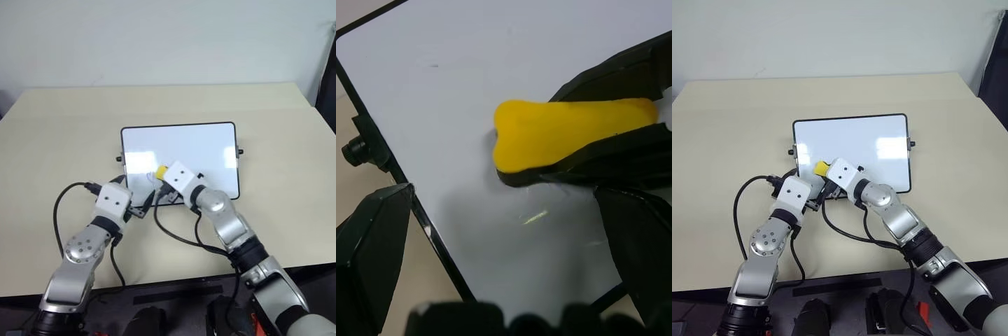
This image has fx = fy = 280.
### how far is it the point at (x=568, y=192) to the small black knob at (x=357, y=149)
0.096 m

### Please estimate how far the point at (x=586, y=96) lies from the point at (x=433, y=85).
0.073 m

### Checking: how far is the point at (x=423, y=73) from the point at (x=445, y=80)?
0.013 m

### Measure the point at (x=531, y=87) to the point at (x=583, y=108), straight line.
0.031 m

